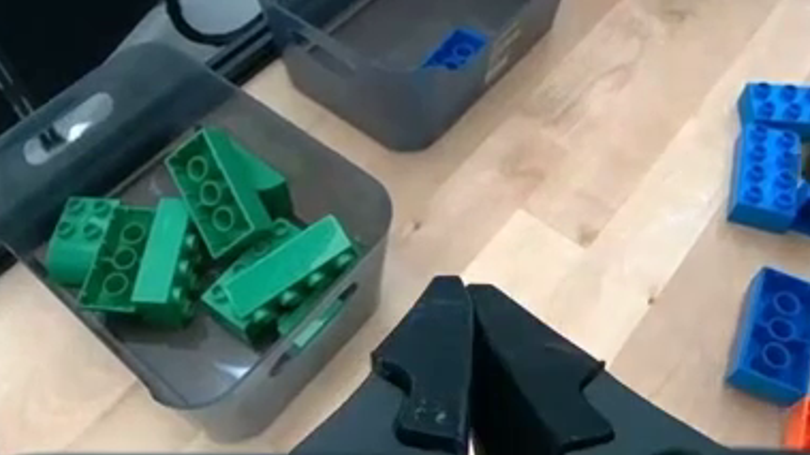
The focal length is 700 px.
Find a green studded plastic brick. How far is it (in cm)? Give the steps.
Position in the image: (84, 221)
Endpoints: (58, 282), (94, 200)
Size in pixels = √((94 − 58)² + (282 − 200)²) = 90 px
Physical size ≈ 5.0 cm
Distance = focal length × physical size / size in pixels = 700 × 5.0 / 90 = 38.9 cm
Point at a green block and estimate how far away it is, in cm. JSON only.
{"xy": [103, 295], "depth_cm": 37.3}
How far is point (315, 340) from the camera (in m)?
0.33
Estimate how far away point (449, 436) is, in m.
0.06
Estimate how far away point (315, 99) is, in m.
0.47
